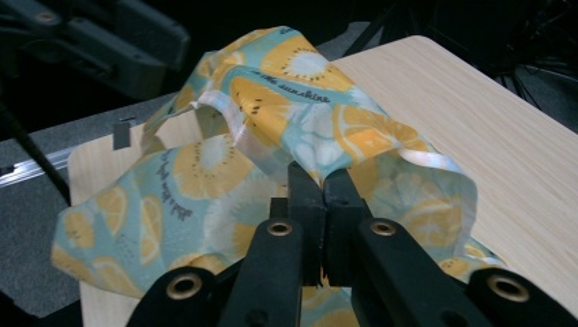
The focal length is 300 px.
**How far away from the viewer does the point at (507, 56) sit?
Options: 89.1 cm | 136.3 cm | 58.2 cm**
136.3 cm

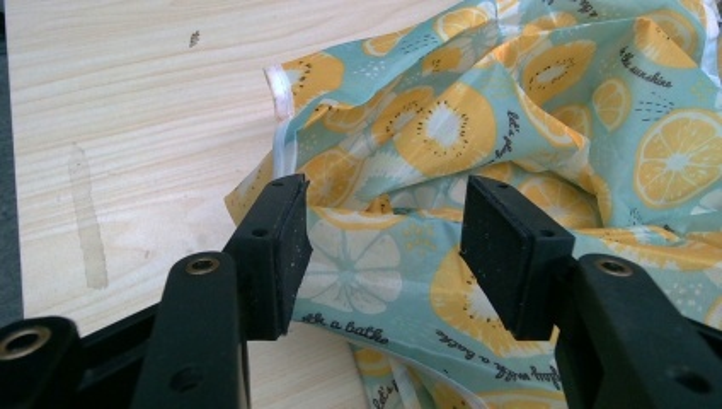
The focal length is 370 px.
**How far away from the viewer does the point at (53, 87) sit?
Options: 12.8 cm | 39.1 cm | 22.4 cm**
22.4 cm

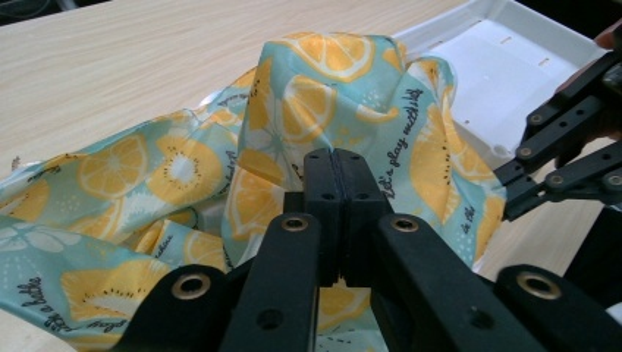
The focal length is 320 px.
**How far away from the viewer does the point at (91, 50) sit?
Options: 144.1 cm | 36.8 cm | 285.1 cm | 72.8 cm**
36.8 cm

